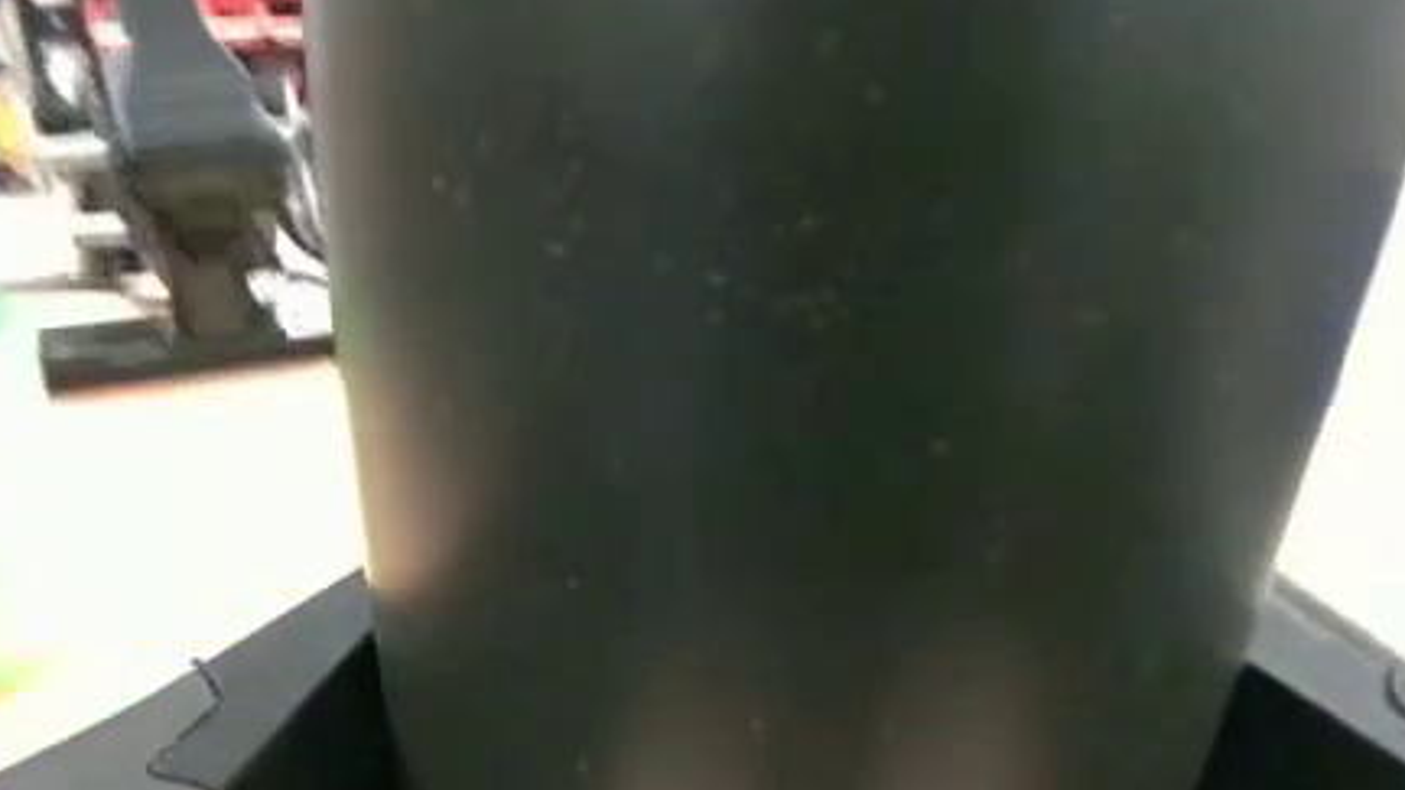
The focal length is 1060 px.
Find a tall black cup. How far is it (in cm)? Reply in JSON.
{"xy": [869, 118], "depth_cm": 4.6}
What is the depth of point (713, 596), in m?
0.057
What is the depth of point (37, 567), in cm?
36.0
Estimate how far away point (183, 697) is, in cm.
6.9
